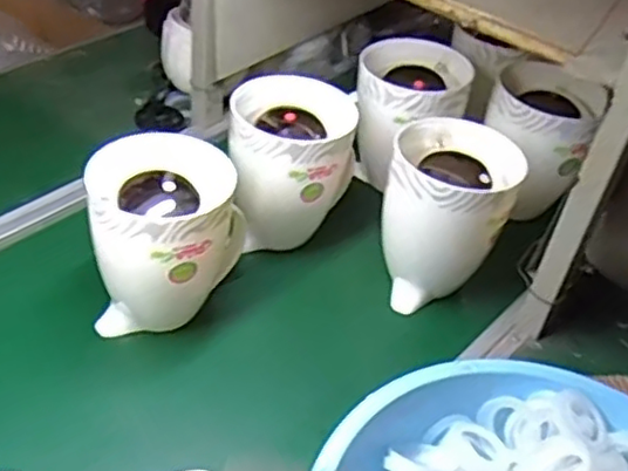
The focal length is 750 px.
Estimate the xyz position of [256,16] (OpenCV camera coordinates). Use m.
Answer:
(-0.092, -0.345, 1.180)

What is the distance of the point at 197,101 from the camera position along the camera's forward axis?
1162mm

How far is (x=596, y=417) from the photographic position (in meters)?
0.664

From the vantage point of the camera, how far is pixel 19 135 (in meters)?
1.175

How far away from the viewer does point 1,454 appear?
789mm

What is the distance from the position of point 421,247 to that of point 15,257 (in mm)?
462

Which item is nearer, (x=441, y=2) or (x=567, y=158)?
(x=441, y=2)

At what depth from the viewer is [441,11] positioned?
2.752ft

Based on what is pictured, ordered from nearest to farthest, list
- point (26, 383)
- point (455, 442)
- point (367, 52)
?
point (455, 442) → point (26, 383) → point (367, 52)

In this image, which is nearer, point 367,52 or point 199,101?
point 367,52

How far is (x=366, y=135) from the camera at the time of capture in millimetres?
1070

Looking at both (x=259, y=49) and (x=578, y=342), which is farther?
(x=259, y=49)

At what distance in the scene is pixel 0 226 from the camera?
0.914 metres

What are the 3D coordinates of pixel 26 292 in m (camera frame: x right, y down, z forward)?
(-0.324, 0.064, 0.834)

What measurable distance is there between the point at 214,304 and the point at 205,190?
0.582 feet

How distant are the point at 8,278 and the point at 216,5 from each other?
1.569ft

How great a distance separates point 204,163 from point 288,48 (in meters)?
0.551

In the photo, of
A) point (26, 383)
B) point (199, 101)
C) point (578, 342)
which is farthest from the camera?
point (199, 101)

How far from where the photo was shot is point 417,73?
103.9cm

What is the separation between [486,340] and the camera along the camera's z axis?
0.913 meters

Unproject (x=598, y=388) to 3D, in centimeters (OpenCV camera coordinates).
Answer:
(25.2, 13.6, 67.4)

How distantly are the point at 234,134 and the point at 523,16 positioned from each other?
0.366m

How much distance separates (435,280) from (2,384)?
505 millimetres
